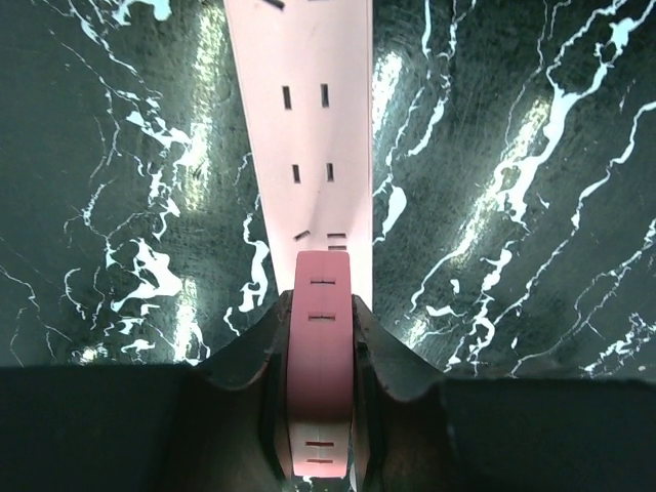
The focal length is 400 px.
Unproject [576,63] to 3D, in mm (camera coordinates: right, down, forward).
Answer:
(96, -73, 154)

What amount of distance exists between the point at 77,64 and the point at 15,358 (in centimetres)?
20.4

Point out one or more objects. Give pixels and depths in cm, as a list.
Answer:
- pink plug (320, 359): 10.2 cm
- pale pink power strip (302, 123): 13.4 cm

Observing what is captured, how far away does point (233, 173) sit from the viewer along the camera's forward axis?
0.588 feet

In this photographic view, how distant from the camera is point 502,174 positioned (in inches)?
7.19

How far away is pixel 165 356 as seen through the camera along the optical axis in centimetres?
25.6

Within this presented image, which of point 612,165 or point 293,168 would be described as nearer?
point 293,168

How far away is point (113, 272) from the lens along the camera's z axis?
21.2cm

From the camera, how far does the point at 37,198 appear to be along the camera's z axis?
185mm

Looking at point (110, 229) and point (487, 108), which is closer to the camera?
point (487, 108)

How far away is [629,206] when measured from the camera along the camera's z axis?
0.20m

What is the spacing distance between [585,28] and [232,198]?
0.517ft

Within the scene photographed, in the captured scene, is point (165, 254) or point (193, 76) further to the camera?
point (165, 254)

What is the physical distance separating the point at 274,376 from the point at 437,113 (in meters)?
0.13

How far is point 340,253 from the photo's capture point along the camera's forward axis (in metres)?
0.13

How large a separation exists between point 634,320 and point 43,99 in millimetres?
332

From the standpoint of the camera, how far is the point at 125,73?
0.15 metres

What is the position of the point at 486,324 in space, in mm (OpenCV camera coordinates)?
(96, 46, 244)
